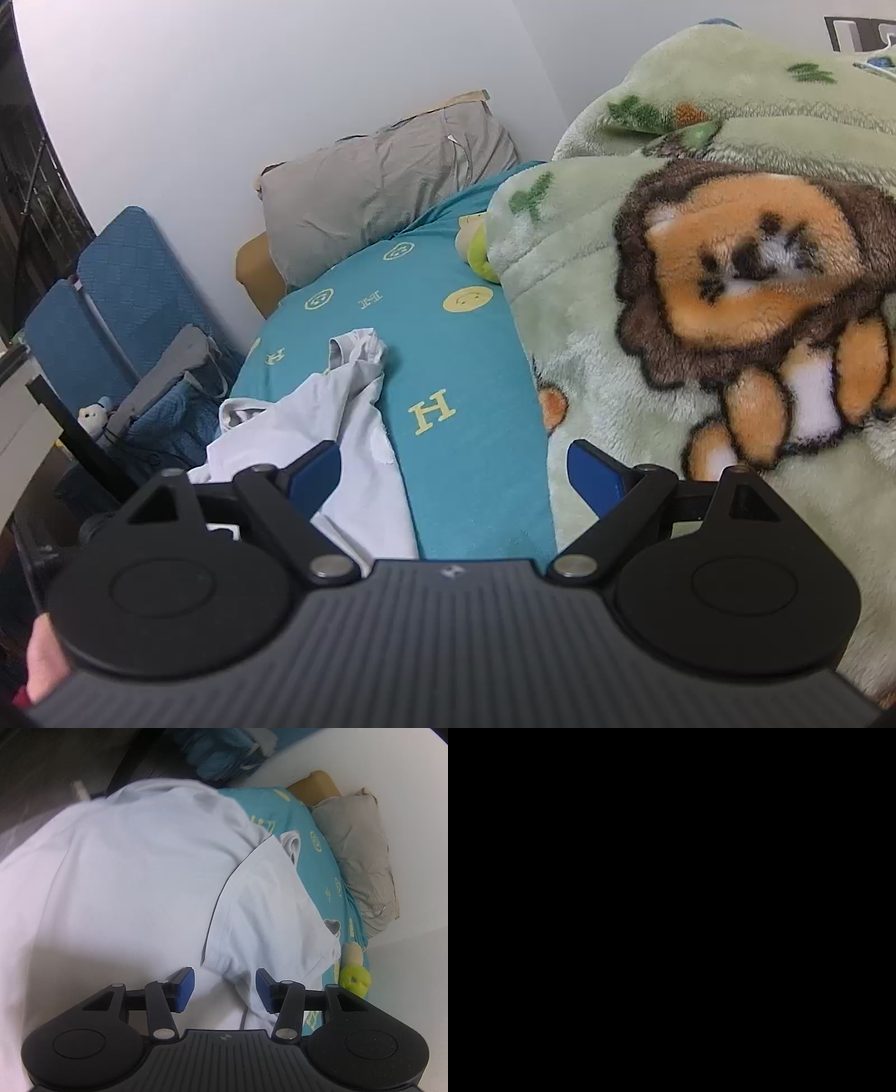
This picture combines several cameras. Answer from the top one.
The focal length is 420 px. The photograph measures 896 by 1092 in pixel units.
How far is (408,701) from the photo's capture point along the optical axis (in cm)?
3.2

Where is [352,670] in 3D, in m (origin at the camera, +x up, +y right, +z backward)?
(-0.037, -0.012, -0.036)

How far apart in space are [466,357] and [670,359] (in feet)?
0.923

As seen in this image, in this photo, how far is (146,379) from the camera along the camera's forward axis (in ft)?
3.297

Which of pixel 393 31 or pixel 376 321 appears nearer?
pixel 376 321

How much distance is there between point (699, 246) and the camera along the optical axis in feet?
0.553

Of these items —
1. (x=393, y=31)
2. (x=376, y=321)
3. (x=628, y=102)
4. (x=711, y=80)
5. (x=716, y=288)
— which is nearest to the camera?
(x=716, y=288)

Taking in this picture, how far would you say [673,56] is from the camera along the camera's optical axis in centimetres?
24.2

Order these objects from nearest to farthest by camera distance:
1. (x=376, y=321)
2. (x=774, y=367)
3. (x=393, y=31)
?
(x=774, y=367)
(x=376, y=321)
(x=393, y=31)

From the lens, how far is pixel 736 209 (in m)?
0.149

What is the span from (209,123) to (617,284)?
4.131ft

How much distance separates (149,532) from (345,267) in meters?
0.948

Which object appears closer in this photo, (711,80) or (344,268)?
(711,80)

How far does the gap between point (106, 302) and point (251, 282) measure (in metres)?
0.584

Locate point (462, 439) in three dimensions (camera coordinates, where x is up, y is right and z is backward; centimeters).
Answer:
(-7.6, 0.6, -34.7)

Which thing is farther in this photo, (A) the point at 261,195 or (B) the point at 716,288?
(A) the point at 261,195

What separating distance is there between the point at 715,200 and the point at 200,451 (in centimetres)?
113.2

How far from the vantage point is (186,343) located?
103.7cm

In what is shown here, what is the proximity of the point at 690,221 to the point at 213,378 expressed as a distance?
1085 millimetres

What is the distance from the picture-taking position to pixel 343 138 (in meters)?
0.997

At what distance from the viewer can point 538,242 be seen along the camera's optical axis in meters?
0.274

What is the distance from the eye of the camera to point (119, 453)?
0.810 m

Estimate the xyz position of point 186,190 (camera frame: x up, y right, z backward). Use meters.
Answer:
(0.483, -0.818, -1.005)
